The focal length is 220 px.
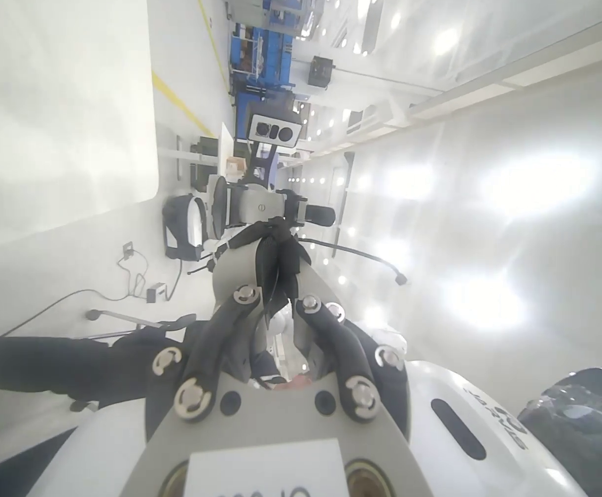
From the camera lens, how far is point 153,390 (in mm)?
64

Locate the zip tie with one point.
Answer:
[360,252]

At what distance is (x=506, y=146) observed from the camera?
3710mm

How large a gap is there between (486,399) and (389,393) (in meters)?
0.39

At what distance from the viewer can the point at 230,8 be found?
3926 millimetres

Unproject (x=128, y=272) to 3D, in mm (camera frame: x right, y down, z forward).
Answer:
(-1315, 182, 1563)

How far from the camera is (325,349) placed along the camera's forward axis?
0.256ft

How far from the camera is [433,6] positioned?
4.11 m

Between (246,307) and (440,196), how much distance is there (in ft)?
16.94

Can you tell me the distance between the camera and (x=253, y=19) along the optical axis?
4.11 m

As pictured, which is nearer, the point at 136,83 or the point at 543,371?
the point at 136,83

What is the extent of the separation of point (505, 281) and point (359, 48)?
559.1cm

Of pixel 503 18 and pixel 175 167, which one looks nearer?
pixel 175 167

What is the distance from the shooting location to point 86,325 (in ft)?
3.92

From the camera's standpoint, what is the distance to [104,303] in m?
1.34

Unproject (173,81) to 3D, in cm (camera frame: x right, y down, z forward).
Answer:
(-131.6, -171.0, 212.8)

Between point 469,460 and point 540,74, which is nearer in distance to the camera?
point 469,460

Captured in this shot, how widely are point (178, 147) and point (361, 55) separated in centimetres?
484.4
